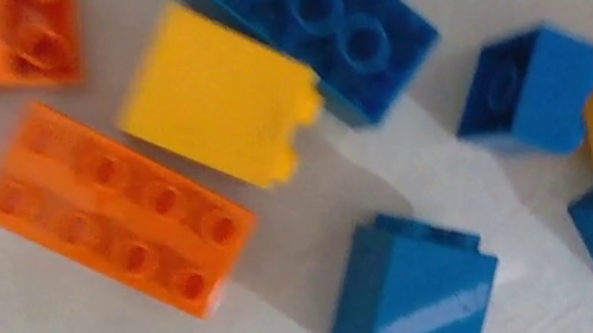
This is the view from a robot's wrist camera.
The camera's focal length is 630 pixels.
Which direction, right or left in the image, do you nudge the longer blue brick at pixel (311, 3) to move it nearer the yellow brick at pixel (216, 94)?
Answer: left
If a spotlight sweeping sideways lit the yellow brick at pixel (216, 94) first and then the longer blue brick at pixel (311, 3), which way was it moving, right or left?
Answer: right
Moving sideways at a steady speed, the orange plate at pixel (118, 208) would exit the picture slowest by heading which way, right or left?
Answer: right
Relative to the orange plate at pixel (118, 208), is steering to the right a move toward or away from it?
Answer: away from
